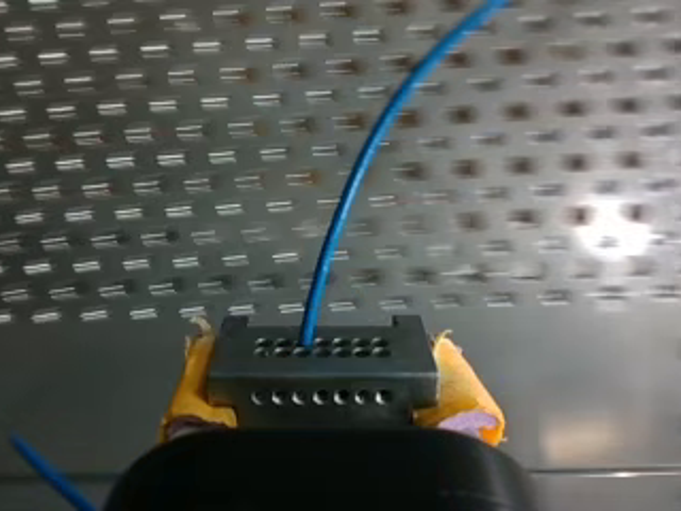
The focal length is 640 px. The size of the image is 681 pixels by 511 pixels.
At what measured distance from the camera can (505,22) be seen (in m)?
0.24

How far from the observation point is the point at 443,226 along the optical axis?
0.25 metres

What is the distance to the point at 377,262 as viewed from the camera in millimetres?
248

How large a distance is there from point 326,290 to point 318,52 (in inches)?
3.53

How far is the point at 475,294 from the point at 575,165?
60mm

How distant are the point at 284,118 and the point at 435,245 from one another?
7.5 centimetres

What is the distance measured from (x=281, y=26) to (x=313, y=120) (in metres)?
0.04

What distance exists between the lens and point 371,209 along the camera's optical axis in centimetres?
24.6

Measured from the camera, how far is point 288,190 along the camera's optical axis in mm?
246

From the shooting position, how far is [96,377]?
0.26 m

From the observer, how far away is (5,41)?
0.24 meters

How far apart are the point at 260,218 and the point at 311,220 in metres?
0.02

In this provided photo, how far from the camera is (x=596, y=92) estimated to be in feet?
0.79

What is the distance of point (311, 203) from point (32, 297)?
118mm

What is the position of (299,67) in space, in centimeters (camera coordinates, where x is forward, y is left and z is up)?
(24.1, 1.6, 7.0)

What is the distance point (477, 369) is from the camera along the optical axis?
250mm

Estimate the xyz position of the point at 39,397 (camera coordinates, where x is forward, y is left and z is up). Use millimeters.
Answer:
(256, 123, -58)

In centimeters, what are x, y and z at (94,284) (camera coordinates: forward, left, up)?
(25.1, 9.8, -1.1)
